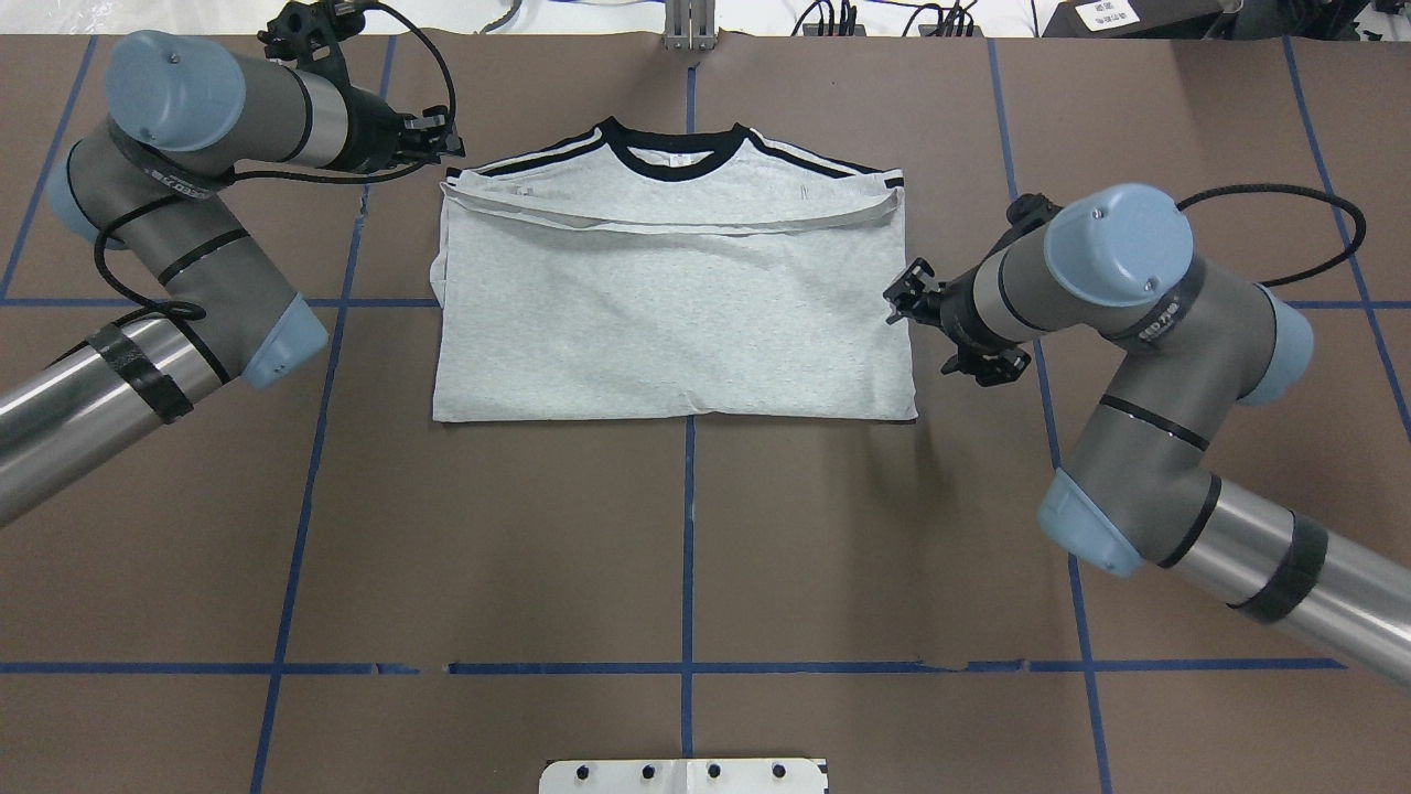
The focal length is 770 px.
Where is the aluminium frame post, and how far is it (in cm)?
(690, 24), 99.1 cm
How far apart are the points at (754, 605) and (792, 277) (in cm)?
37.6
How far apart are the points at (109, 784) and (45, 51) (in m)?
0.933
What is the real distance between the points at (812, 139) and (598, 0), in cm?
47.5
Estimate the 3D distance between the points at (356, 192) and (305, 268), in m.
0.113
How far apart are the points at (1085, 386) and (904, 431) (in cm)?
21.4
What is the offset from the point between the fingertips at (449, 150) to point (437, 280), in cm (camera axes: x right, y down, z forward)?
-3.5, 12.9, 6.3
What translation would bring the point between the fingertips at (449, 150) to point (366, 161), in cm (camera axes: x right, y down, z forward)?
-2.3, 5.6, -14.7
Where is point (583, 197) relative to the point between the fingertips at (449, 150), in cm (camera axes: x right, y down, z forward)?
12.5, 2.2, 11.0
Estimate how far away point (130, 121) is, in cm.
51.1
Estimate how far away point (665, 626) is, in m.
0.768
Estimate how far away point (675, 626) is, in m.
0.769
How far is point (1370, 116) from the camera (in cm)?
100.8
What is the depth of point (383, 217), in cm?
93.4
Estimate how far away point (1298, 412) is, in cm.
86.0
